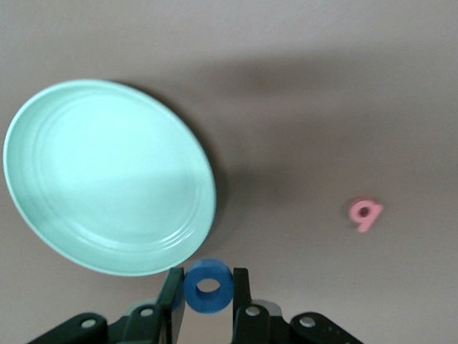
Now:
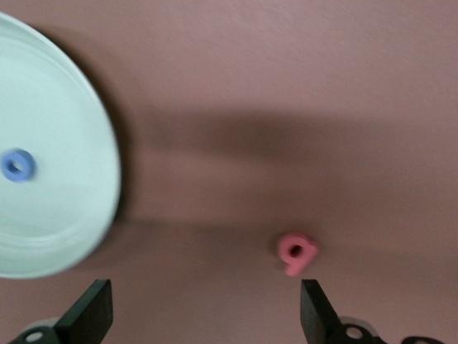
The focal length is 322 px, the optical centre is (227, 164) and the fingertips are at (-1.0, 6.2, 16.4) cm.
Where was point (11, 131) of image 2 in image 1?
[119, 163]
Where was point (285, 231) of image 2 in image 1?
[352, 197]
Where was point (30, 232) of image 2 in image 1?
[149, 238]
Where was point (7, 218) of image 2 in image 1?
[128, 231]
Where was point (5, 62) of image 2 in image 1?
[103, 112]
